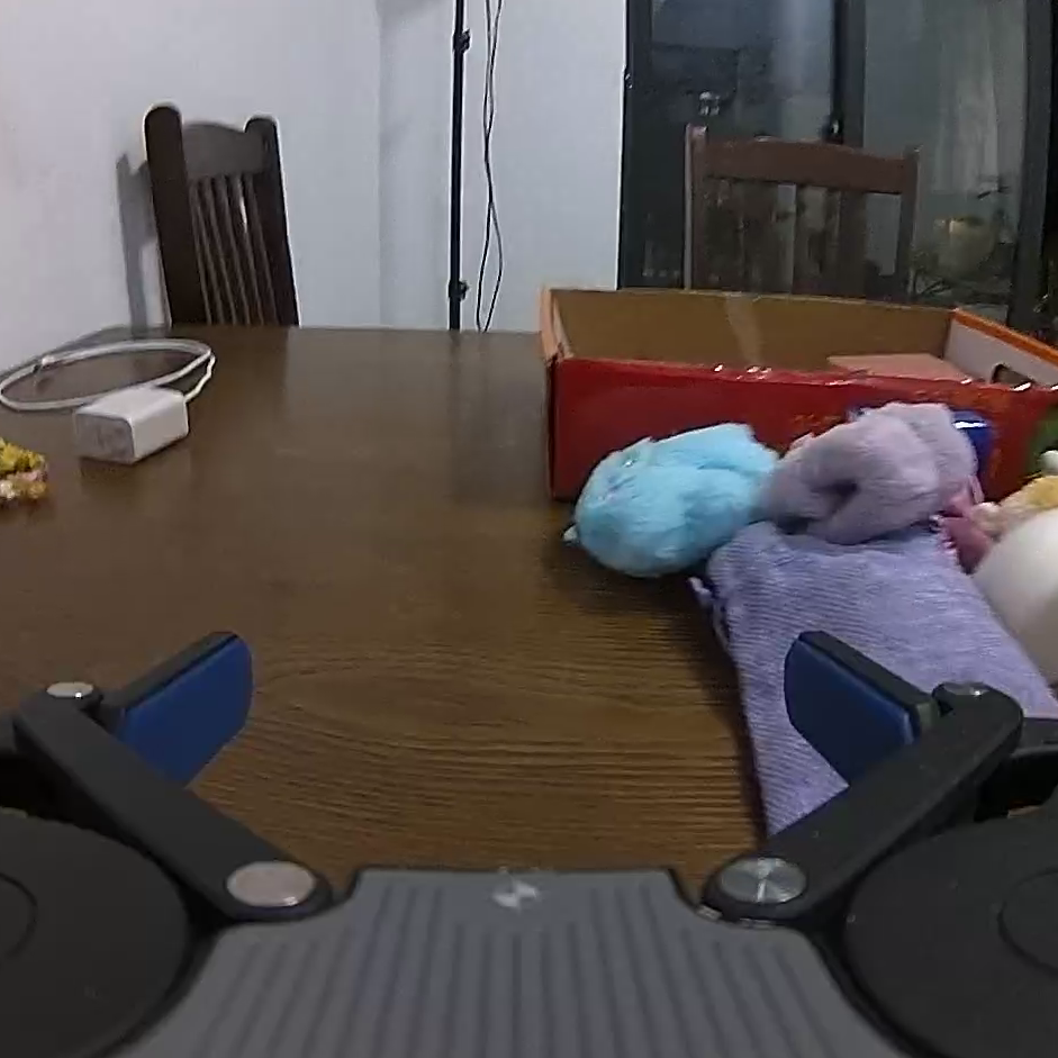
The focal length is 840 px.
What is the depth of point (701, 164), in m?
1.322
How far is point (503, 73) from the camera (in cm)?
190.9
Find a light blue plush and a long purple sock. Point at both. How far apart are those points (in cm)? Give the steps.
Light blue plush: at (671, 505), depth ≈ 31.5 cm
Long purple sock: at (877, 590), depth ≈ 24.0 cm
Gap across the image ≈ 5.7 cm
Depth gap = 31.5 - 24.0 = 7.5 cm
Straight-line distance = sqrt(gap across the image^2 + depth gap^2) = sqrt(5.7^2 + 7.5^2) = 9.4 cm
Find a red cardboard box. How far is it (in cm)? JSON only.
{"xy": [750, 404], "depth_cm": 38.2}
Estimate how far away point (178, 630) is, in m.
0.289
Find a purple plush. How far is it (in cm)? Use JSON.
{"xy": [874, 488], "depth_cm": 26.3}
